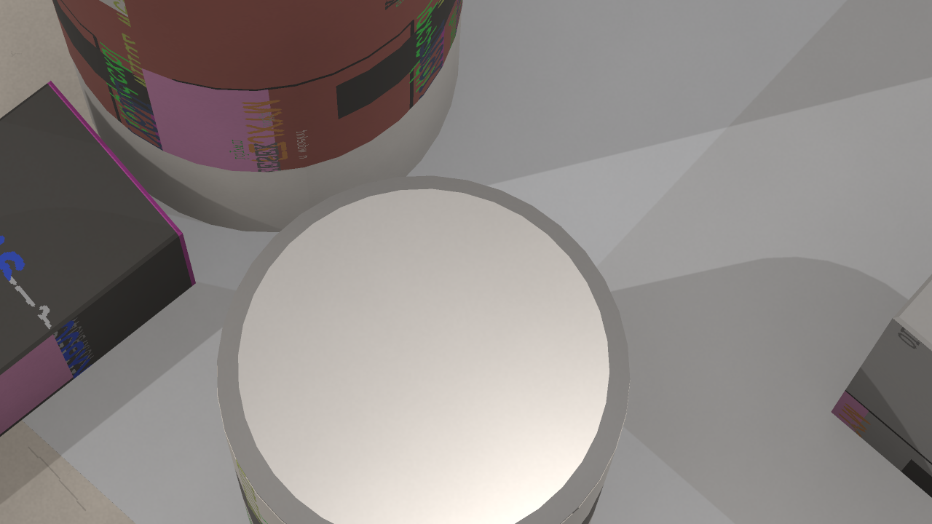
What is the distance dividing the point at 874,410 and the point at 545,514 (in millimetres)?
123

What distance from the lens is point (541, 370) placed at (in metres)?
0.439

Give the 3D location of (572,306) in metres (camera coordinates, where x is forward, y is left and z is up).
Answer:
(0.443, -0.019, -0.008)

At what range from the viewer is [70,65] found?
1.881 feet

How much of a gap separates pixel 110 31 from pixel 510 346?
101 mm

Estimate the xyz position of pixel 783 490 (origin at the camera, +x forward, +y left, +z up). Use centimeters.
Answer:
(54.6, -7.0, -5.1)

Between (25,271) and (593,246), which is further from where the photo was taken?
(593,246)

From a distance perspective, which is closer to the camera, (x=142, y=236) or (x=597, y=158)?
(x=142, y=236)

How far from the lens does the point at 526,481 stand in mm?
433

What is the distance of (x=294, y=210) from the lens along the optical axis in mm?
549

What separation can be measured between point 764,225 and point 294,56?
14.4cm

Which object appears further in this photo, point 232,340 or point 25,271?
point 25,271

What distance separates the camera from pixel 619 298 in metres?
0.559

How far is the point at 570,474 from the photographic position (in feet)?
1.421

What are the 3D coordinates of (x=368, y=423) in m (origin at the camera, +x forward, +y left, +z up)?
(0.435, 0.017, -0.029)

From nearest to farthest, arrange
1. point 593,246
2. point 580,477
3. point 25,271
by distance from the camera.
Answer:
point 580,477
point 25,271
point 593,246

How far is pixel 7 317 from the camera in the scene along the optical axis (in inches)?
20.30

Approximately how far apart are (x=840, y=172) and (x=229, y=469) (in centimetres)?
15.6

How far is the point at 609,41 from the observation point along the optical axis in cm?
57.8

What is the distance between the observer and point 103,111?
53.4 cm

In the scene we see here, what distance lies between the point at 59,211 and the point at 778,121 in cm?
16.8

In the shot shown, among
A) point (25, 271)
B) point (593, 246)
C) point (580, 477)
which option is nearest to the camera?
point (580, 477)

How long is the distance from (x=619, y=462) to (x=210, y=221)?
0.107m
